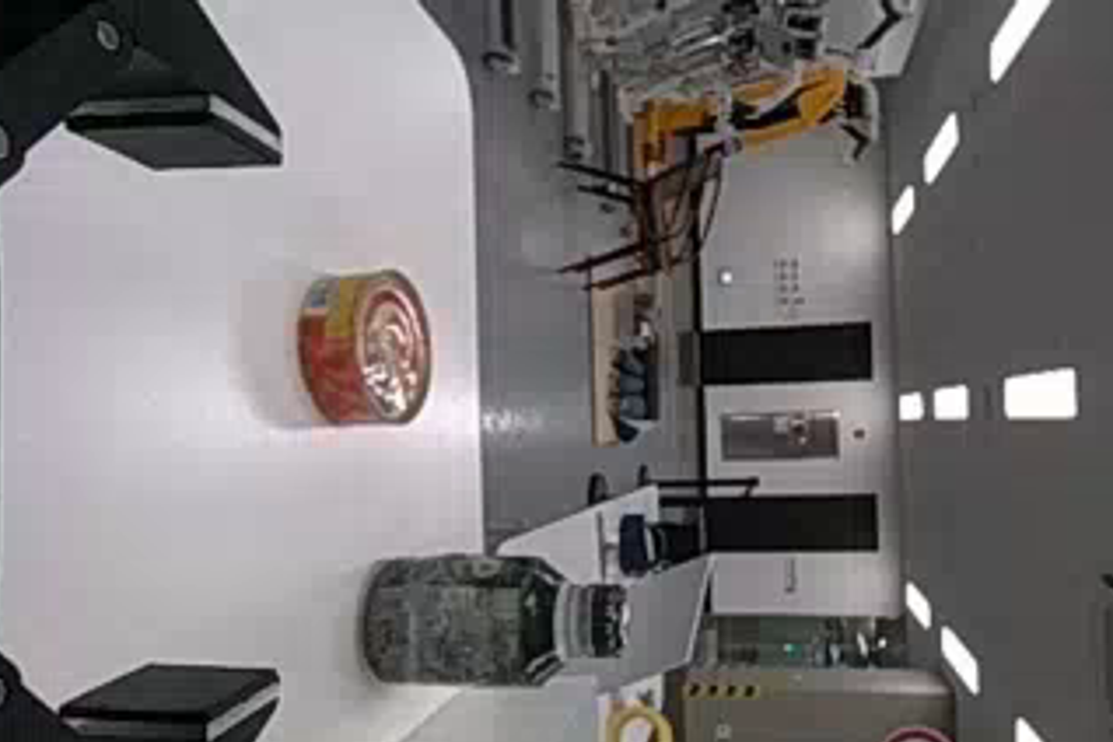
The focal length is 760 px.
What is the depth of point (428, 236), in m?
0.483
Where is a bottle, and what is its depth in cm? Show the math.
Pixel: (470, 621)
Edge pixels: (365, 621), (624, 621)
Span in pixels = 624 − 365 = 259 px
Physical span ≈ 13.3 cm
Distance from the camera = focal length × physical span / span in pixels = 760 × 13.3 / 259 = 39.0 cm
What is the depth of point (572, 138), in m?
4.032
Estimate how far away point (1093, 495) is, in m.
3.960
